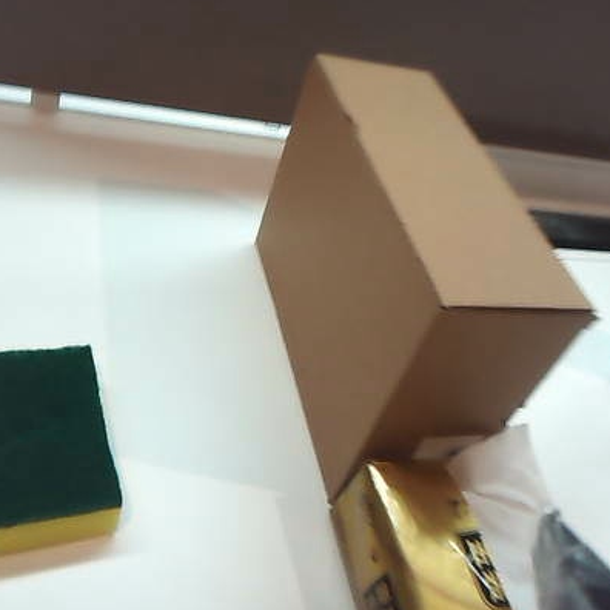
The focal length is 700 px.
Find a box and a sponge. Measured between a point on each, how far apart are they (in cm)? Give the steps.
Box: pixel (415, 259), depth ≈ 33.7 cm
Sponge: pixel (39, 444), depth ≈ 35.5 cm
Gap in the image plane ≈ 21.0 cm
Depth gap = 35.5 − 33.7 = 1.8 cm
Distance = √(gap in the image plane² + depth gap²) = √(21.0² + 1.8²) = 21.1 cm
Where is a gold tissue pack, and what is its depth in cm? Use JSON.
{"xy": [421, 559], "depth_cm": 34.5}
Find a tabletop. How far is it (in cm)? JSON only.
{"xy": [174, 305], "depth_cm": 49.6}
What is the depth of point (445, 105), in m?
0.473
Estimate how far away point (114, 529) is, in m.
0.361
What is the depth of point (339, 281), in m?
0.416
